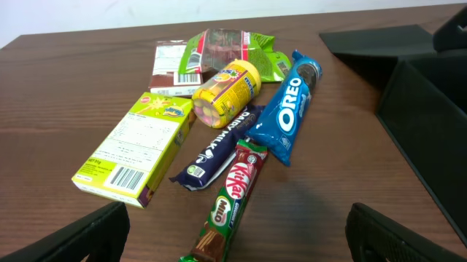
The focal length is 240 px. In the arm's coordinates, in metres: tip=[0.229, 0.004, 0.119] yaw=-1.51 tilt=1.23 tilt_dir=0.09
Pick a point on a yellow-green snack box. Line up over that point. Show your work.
Yellow-green snack box: pixel (119, 175)
Going straight down, the gripper lands: below the picture
Error right in the picture ≈ -0.125 m
Error up in the picture ≈ 0.092 m
Picture right, in the arm's axes = (cos(yaw), sin(yaw)) = (cos(-1.51), sin(-1.51)) = (0.061, -0.998)
Picture up, in the arm's axes = (-sin(yaw), cos(yaw)) = (0.998, 0.061)
Move = error right × picture right + error up × picture up = -0.125 × (0.061, -0.998) + 0.092 × (0.998, 0.061) = (0.084, 0.130) m
New position = tip + move = (0.229, 0.004) + (0.084, 0.130) = (0.313, 0.134) m
Length of the move = √(0.084² + 0.130²) = 0.155 m
Already lined up (within 0.02 m)? 0.155 ≥ 0.02, so no
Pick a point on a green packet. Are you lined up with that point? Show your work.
Green packet: pixel (220, 46)
Going straight down, the gripper lands: below the picture
Error right in the picture ≈ -0.034 m
Error up in the picture ≈ 0.336 m
Picture right, in the arm's axes = (cos(yaw), sin(yaw)) = (cos(-1.51), sin(-1.51)) = (0.061, -0.998)
Picture up, in the arm's axes = (-sin(yaw), cos(yaw)) = (0.998, 0.061)
Move = error right × picture right + error up × picture up = -0.034 × (0.061, -0.998) + 0.336 × (0.998, 0.061) = (0.333, 0.054) m
New position = tip + move = (0.229, 0.004) + (0.333, 0.054) = (0.562, 0.058) m
Length of the move = √(0.333² + 0.054²) = 0.337 m
Lined up (within 0.02 m)? 0.337 ≥ 0.02, so no
